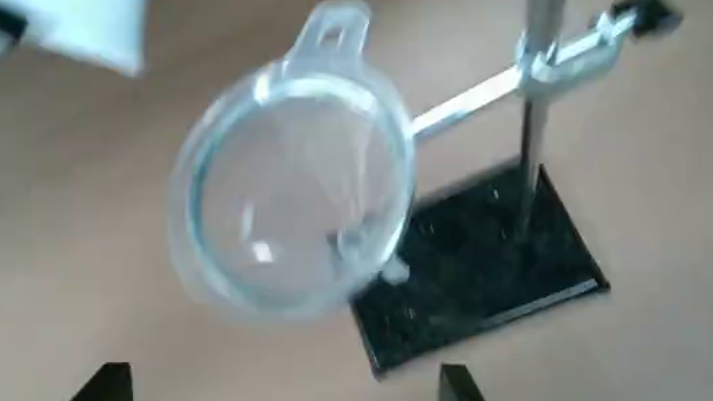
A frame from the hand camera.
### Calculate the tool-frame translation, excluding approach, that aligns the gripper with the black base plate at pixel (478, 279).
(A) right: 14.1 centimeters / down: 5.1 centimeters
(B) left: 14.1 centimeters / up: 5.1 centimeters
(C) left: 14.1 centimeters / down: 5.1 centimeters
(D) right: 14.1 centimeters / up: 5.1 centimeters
(A)

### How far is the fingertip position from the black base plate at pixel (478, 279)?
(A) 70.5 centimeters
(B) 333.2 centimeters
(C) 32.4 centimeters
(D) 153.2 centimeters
(C)

